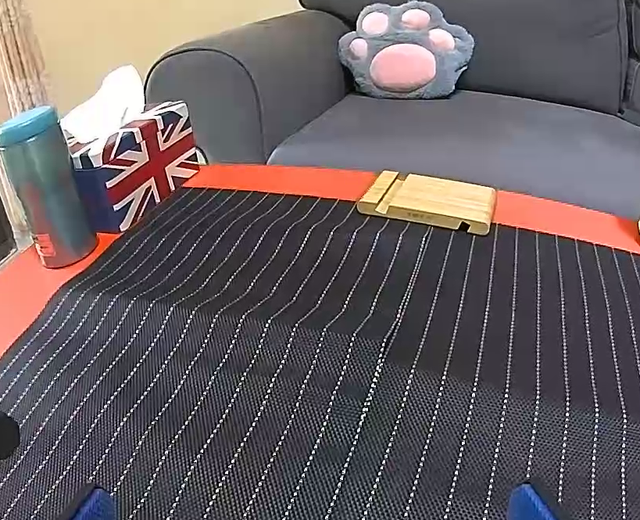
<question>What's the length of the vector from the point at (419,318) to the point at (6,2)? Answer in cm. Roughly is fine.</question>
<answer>Straight line: 143 centimeters.</answer>
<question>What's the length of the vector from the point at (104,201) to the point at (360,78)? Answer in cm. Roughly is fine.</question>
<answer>Straight line: 70 centimeters.</answer>
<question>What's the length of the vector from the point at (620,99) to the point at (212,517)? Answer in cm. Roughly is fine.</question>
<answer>Straight line: 120 centimeters.</answer>
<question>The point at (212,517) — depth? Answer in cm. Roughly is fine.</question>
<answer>It's 22 centimeters away.</answer>
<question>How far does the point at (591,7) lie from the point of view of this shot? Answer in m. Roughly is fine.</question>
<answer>Roughly 0.86 meters from the viewpoint.</answer>
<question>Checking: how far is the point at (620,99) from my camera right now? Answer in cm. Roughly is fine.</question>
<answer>Approximately 95 centimeters.</answer>
